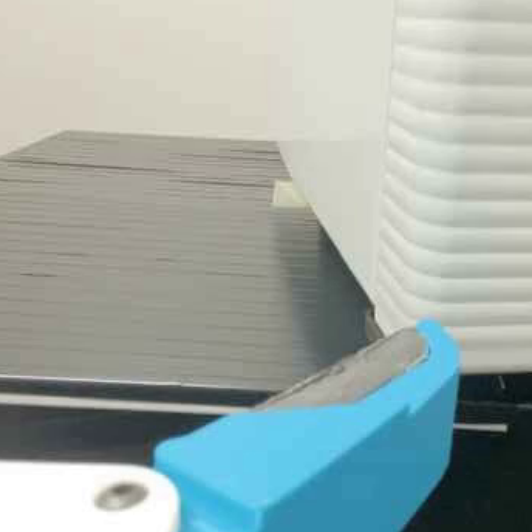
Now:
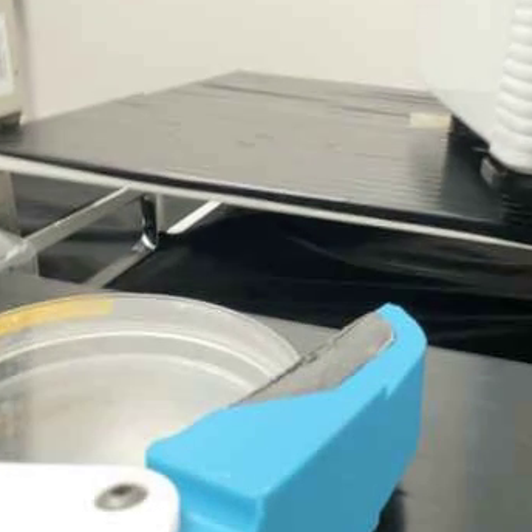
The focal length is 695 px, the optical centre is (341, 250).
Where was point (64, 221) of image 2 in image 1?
out of view
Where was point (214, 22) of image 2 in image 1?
[31, 72]
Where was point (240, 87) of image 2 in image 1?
[60, 160]
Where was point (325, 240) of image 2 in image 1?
hidden
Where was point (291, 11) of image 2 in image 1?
[123, 56]
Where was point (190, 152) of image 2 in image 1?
out of view
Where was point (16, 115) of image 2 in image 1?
out of view
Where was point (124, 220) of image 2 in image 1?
out of view
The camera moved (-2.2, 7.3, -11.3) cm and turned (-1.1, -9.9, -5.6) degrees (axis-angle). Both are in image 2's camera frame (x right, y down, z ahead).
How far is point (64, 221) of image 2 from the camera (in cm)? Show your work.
Same point in image 1: out of view, so can't triangulate
Depth by eye ≈ 57.8 cm
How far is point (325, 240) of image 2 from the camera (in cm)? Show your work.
Same point in image 1: hidden, so can't triangulate
Depth by eye ≈ 82.8 cm
